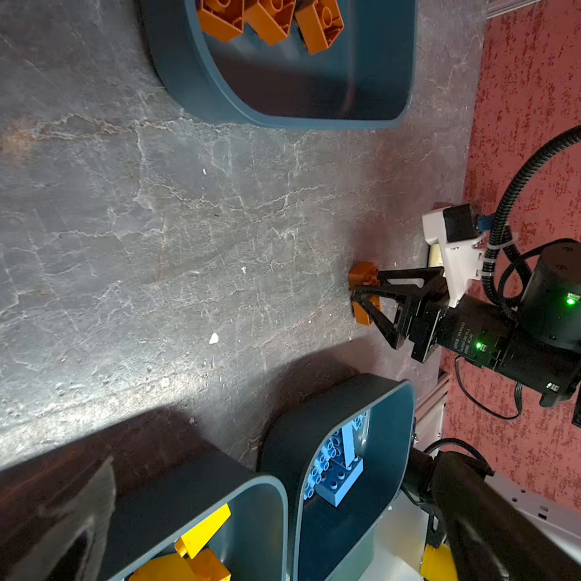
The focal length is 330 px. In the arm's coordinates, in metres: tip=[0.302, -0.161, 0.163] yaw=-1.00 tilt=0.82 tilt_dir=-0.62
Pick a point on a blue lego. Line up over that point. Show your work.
Blue lego: pixel (338, 482)
Going straight down, the gripper lands at: (93, 341)
Gap right in the image ≈ 0.247 m
Gap up in the image ≈ -0.225 m
Image right, in the arm's axes = (cos(yaw), sin(yaw)) = (cos(-1.00), sin(-1.00)) = (0.540, -0.841)
Image up, in the arm's axes = (-sin(yaw), cos(yaw)) = (0.841, 0.540)
Move = gap right · image right + gap up · image up = 0.247 · (0.540, -0.841) + (-0.225) · (0.841, 0.540) = (-0.056, -0.329) m
Target = tip + move = (0.302, -0.161) + (-0.056, -0.329) = (0.246, -0.490) m
Length of the move = √((-0.056)² + (-0.329)²) = 0.334 m
Lined up before the move (within 0.02 m)? 0.334 ≥ 0.02, so no
